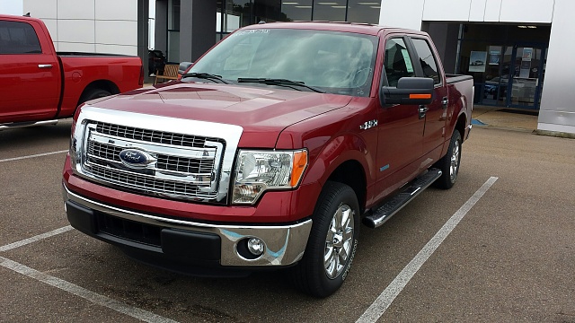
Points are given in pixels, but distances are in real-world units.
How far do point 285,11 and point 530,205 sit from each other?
55.1ft

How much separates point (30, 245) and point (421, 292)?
3.13m

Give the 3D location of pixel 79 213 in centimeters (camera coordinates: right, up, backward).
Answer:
(-133, -34, -339)

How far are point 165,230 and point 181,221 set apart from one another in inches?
4.0

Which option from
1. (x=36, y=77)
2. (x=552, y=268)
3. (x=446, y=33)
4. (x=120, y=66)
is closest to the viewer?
(x=552, y=268)

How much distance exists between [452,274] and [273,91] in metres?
2.01

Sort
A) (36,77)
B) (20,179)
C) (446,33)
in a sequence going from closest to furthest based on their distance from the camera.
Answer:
(20,179) → (36,77) → (446,33)

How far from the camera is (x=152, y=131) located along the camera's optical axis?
3.12m

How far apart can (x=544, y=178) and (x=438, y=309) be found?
17.3ft

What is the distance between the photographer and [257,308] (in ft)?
11.4

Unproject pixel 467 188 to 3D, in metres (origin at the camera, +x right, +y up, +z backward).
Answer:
(2.41, -0.37, -7.09)

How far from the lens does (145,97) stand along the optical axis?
144 inches

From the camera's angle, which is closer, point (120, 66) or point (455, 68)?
point (120, 66)

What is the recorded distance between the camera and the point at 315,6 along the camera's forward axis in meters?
20.7

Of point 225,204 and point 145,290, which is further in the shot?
point 145,290

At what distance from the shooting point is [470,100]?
23.7ft

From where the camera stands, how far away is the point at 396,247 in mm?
4754

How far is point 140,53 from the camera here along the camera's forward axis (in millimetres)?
21312

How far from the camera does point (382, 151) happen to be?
419 centimetres

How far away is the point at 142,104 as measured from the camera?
341 cm

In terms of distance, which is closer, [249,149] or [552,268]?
[249,149]

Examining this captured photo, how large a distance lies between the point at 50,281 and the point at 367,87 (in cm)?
273

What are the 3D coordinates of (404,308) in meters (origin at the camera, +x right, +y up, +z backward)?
(0.79, -0.99, -3.58)
